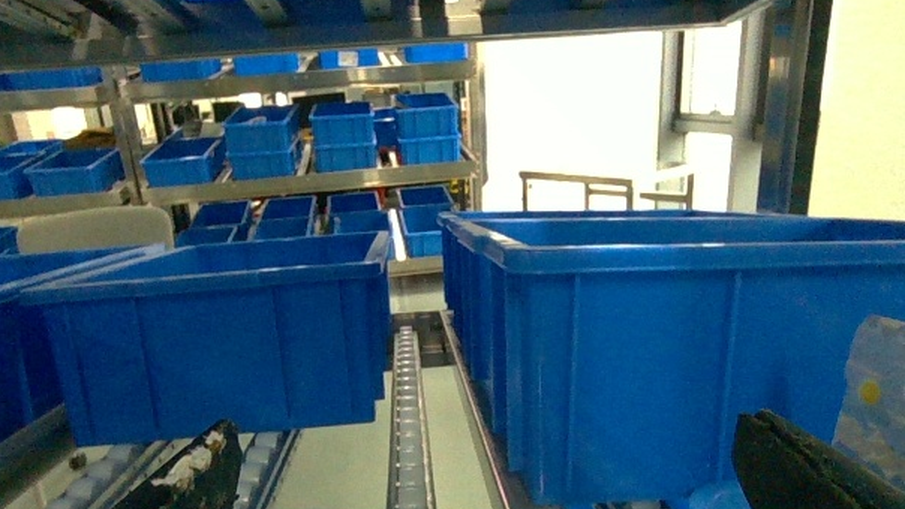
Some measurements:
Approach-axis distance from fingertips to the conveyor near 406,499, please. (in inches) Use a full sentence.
Along the gripper's pointing direction, the conveyor near 406,499 lies ahead of the fingertips by 10.4 inches.
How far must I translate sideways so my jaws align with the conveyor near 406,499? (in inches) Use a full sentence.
With respect to the gripper tips, the lateral displacement of the conveyor near 406,499 is 1.3 inches to the left.
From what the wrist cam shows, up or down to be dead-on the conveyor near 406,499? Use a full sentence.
Judging by the wrist camera, the tool tip reaches alignment with the conveyor near 406,499 by moving down.
